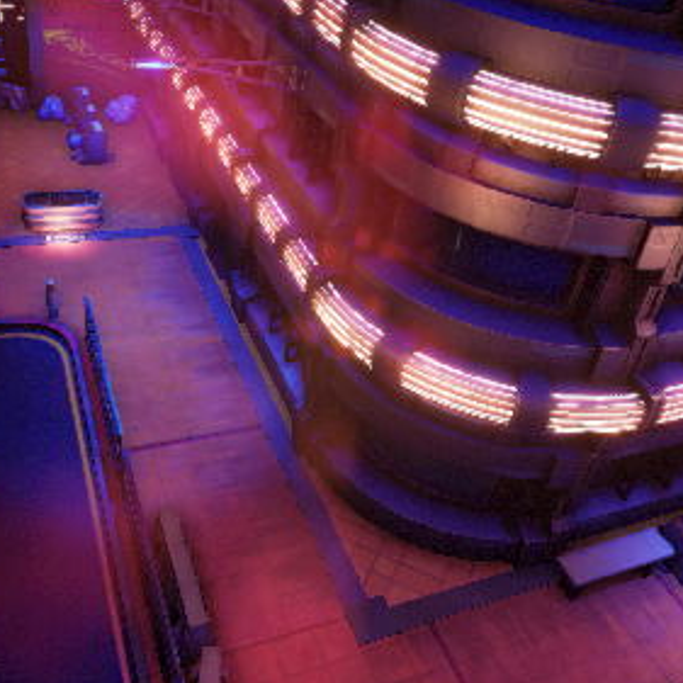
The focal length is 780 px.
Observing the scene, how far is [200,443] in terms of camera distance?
1705 cm

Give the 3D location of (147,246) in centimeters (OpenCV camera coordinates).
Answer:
(-577, -290, 2308)

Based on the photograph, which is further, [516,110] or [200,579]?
[200,579]

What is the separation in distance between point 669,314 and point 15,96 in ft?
83.9

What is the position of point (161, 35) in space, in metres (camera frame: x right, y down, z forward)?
(-5.78, -9.93, 24.46)

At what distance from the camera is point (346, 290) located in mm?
14022

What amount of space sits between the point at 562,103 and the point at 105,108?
83.2 ft

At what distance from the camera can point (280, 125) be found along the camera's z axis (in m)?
17.6

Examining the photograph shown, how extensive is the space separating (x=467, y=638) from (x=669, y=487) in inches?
235

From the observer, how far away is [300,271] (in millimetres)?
14781

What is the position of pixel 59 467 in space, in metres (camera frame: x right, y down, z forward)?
(-5.75, 2.51, 16.24)

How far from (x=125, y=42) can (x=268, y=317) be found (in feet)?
52.8

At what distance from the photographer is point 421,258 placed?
13271 mm

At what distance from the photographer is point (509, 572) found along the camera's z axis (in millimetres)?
15464

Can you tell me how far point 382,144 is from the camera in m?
12.2

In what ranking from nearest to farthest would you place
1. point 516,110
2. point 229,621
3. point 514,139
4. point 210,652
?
1. point 516,110
2. point 514,139
3. point 210,652
4. point 229,621

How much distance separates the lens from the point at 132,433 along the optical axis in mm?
16999

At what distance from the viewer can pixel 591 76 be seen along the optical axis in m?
9.87

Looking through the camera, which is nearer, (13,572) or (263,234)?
(13,572)

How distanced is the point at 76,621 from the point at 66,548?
1.56 metres

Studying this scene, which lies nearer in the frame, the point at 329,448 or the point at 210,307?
the point at 329,448

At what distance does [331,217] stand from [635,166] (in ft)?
18.5

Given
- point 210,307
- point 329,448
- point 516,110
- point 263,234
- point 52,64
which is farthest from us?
point 52,64
